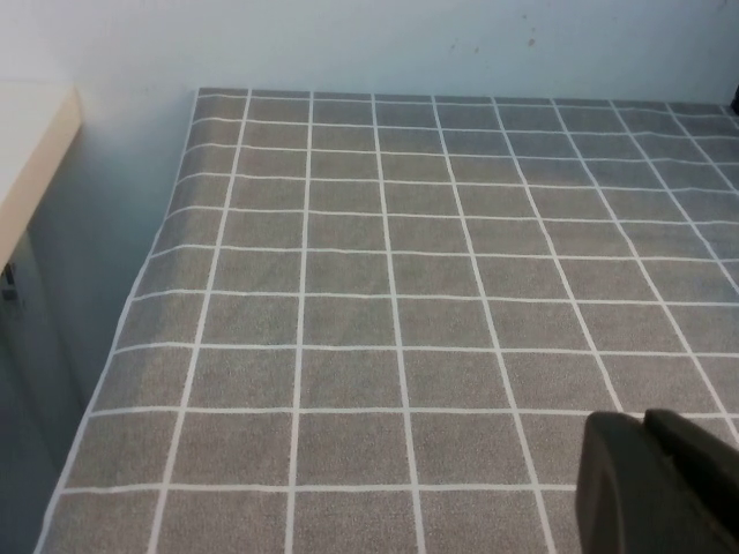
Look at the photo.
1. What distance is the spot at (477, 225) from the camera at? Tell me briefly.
The depth is 17 inches.
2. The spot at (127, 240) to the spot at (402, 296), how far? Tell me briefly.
About 15 inches apart.
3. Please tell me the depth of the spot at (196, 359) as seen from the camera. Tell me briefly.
That's 13 inches.
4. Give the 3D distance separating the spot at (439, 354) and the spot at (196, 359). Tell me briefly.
About 5 inches.
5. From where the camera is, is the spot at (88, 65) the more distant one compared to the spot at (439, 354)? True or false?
true
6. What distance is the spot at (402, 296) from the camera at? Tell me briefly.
Around 15 inches.
